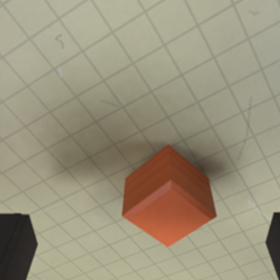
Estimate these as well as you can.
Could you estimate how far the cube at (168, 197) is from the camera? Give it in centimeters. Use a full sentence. The distance from the camera to the cube at (168, 197) is 10.2 centimeters.
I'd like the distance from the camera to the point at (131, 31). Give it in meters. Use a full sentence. Relative to the camera, the point at (131, 31) sits at a depth of 0.096 meters.
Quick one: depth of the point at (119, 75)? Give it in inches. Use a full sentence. The range from the camera to the point at (119, 75) is 4.1 inches.
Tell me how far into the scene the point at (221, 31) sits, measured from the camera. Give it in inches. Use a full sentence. The point at (221, 31) lies at roughly 3.7 inches from the camera.
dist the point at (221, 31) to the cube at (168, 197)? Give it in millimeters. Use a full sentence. The distance of the point at (221, 31) from the cube at (168, 197) is about 51 millimeters.
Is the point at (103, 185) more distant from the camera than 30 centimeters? no
